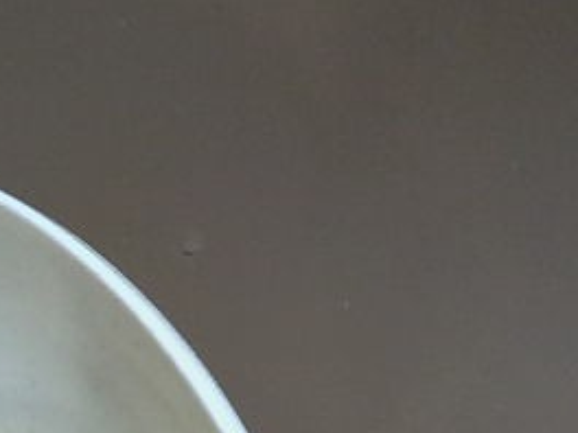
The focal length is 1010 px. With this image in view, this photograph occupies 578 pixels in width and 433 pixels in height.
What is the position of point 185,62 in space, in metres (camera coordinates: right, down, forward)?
(-0.028, -0.041, 0.271)

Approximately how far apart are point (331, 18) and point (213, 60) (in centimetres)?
3.4

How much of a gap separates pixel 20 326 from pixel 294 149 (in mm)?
100

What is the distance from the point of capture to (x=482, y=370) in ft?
0.80

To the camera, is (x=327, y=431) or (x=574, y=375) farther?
(x=327, y=431)

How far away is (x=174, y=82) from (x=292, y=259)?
0.190 ft

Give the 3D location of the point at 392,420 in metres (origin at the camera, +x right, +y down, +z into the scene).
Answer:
(0.026, 0.051, 0.253)

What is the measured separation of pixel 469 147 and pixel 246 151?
0.06 metres

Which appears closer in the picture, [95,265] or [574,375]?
[95,265]

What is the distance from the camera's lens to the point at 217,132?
0.879ft

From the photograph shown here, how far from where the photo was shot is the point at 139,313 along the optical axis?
6.59 inches

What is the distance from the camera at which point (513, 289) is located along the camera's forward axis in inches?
9.50

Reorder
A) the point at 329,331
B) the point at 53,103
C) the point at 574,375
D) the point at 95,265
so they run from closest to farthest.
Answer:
the point at 95,265 → the point at 574,375 → the point at 329,331 → the point at 53,103

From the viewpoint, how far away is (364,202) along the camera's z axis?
25.4 cm

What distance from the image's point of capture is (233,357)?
269 millimetres

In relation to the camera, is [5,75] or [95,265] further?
[5,75]

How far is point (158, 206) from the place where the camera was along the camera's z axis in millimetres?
275

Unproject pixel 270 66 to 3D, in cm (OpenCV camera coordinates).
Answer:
(-0.5, -3.9, 26.2)

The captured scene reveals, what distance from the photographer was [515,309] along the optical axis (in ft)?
0.79

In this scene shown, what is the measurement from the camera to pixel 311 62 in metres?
0.26

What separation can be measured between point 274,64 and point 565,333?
0.321 feet

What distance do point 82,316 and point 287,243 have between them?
95mm

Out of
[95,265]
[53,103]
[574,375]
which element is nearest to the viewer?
[95,265]
